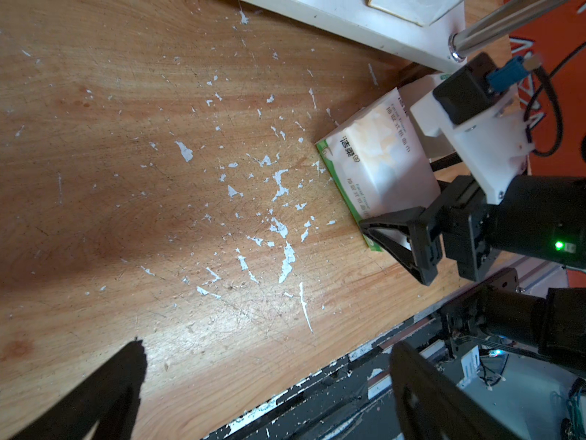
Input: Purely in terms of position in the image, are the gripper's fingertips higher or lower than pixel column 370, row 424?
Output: higher
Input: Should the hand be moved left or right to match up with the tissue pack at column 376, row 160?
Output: right
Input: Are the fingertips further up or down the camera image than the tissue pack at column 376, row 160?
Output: down
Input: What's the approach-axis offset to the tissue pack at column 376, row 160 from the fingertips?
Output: approximately 7.1 inches
